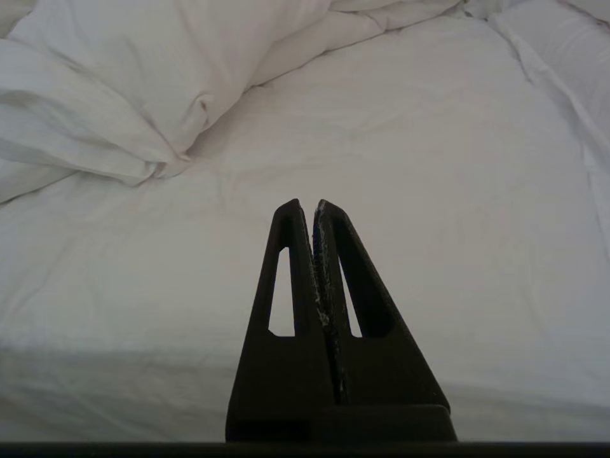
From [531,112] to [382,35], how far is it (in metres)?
0.398

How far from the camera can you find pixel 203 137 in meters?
0.606

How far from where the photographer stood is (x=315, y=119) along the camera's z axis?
2.167 ft

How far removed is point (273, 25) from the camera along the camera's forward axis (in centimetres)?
60.9

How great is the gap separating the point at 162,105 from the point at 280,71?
320 mm

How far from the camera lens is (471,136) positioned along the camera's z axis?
0.624 metres

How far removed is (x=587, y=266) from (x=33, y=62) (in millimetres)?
653

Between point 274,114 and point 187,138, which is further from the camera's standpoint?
point 274,114

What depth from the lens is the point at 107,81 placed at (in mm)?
496

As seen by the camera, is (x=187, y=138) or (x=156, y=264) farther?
(x=187, y=138)

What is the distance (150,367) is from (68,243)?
6.84 inches

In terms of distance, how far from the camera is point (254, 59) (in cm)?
59.5

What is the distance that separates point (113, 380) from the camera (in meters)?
0.395

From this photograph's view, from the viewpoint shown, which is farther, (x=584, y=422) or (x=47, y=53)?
(x=47, y=53)

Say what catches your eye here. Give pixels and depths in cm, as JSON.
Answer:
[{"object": "duvet", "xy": [64, 108], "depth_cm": 44.8}]

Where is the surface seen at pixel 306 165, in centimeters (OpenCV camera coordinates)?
(0.1, -8.6, 56.4)

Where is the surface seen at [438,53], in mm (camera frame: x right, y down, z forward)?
(272, -360, 860)

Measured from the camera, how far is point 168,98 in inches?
19.85
